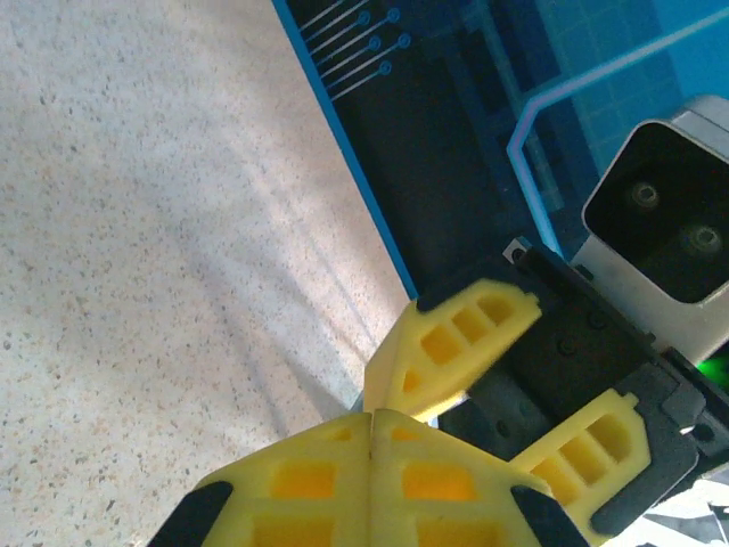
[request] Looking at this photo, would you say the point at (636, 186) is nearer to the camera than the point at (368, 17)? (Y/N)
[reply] Y
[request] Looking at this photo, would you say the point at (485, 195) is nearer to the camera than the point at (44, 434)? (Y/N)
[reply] N
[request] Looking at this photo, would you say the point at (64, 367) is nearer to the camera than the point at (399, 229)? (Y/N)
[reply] Y
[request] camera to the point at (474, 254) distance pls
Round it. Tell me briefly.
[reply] Around 27 inches.
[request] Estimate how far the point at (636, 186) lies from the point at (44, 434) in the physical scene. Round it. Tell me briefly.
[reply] Estimated: 11 inches.
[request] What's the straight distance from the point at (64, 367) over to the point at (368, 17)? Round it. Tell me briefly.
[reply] approx 23 inches
